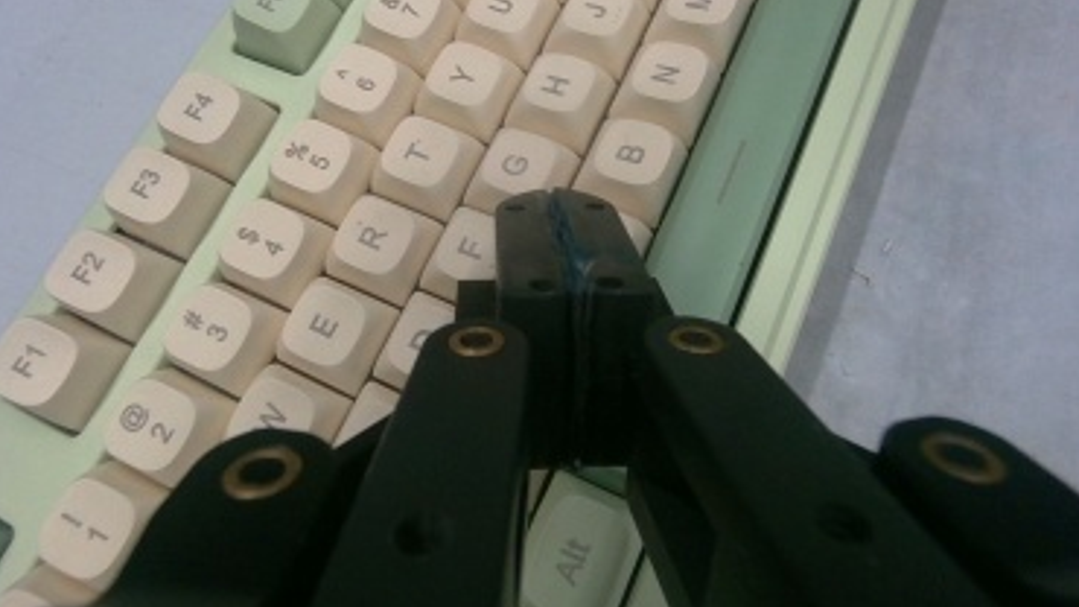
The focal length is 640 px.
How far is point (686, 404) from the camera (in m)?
0.067
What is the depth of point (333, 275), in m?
0.121
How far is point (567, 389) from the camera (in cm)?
8.7
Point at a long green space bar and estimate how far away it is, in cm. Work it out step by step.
Pixel: (750, 141)
Endpoints: (716, 101), (800, 133)
Apparent span = sqrt((800 - 716)^2 + (133 - 101)^2) = 90 px
True span ≈ 1.7 cm
Distance from the camera = focal length * true span / apparent span = 640 * 1.7 / 90 = 12.1 cm
